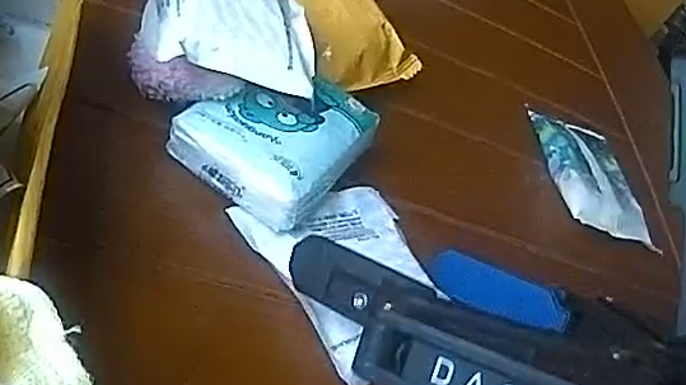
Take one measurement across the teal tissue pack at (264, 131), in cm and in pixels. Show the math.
True span ≈ 5.6 cm
Endpoints: (214, 97), (339, 182)
Apparent span = √((339 - 214)² + (182 - 97)²) = 151 px
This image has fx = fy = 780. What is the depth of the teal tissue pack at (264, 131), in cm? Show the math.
Depth = focal length × true span / apparent span = 780 × 5.6 / 151 = 28.9 cm
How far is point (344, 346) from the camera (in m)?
0.259
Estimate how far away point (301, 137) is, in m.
0.285
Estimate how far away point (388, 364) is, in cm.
18.1
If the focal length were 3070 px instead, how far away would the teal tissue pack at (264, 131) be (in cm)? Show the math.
Depth = focal length × true span / apparent span = 3070 × 5.6 / 151 = 113.9 cm
